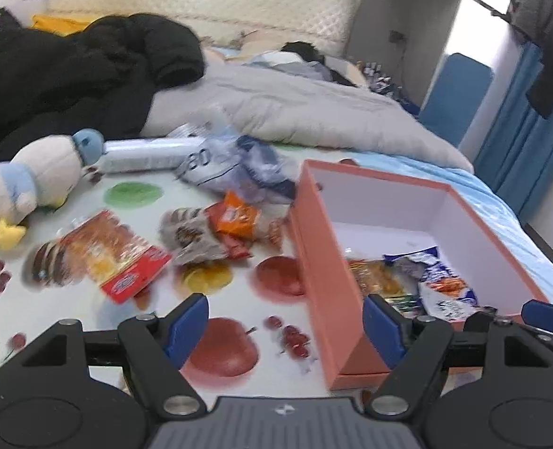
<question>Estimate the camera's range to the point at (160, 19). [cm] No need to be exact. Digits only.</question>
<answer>82</answer>
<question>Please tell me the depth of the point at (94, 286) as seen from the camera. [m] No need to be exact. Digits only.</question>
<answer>0.40</answer>
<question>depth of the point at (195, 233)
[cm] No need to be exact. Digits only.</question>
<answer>48</answer>
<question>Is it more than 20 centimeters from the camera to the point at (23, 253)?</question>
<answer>yes</answer>
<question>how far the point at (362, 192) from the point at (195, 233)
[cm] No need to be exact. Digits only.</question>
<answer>30</answer>
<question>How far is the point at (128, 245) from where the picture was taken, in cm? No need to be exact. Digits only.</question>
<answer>47</answer>
